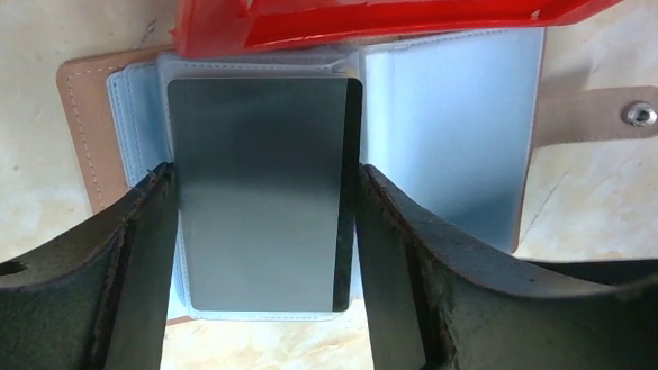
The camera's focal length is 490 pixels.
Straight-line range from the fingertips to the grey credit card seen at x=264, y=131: 1.9cm.
